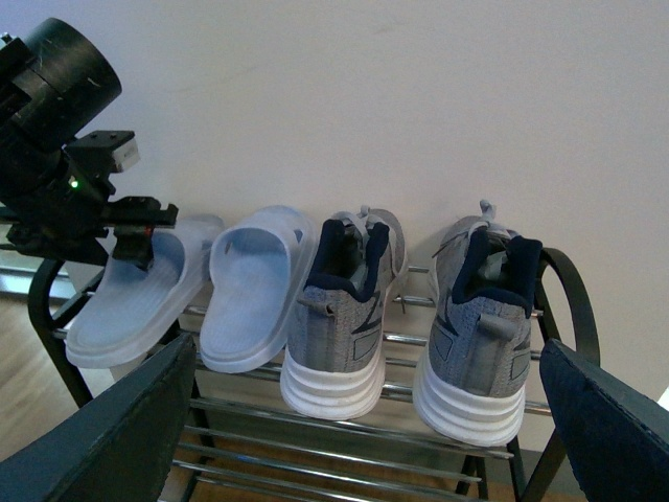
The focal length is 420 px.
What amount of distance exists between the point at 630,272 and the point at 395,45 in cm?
36.7

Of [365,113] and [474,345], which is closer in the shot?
[474,345]

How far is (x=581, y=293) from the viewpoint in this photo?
0.34m

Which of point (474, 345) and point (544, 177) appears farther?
point (544, 177)

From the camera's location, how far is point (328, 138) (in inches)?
18.18

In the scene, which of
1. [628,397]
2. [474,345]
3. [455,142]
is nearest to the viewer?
[628,397]

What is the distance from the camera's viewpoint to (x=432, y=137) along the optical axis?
1.436ft

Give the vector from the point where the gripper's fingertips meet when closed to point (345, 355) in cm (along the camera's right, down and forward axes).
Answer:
(0.0, 4.9, 19.9)

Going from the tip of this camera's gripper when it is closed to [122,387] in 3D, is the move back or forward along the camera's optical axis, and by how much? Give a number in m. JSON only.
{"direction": "back", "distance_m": 0.023}

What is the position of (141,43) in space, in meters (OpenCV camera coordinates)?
(-0.208, -0.229, 0.445)

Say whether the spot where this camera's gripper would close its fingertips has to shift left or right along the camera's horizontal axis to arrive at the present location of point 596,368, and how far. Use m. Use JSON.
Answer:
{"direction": "right", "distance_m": 0.046}

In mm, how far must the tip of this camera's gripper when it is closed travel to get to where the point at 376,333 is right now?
224

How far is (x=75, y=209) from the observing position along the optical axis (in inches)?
11.99

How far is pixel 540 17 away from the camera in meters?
0.36

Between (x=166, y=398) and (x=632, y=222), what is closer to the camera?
(x=166, y=398)

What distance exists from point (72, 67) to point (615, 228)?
0.52 m

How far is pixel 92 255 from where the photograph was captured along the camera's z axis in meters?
0.34

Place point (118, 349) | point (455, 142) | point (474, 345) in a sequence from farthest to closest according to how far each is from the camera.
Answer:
point (455, 142)
point (118, 349)
point (474, 345)

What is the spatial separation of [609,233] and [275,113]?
0.39 meters

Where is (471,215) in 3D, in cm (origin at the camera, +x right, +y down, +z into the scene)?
(15.6, -4.6, 47.3)

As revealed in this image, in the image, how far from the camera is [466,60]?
39.3 centimetres

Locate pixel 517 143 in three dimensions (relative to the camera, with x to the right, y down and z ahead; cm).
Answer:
(18.8, -11.5, 42.4)

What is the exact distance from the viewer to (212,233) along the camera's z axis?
0.49m

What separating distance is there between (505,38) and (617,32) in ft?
0.31

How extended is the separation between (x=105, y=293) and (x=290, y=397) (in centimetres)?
21.5

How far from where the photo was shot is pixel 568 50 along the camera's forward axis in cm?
37.5

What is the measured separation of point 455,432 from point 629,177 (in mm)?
332
